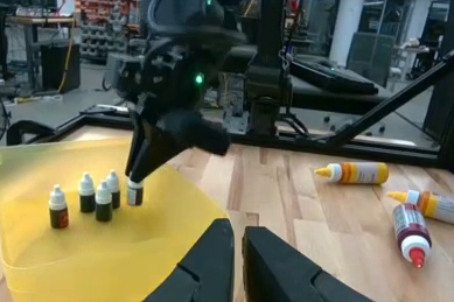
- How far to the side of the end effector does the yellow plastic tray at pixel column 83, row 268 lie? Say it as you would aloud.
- left: eleven centimetres
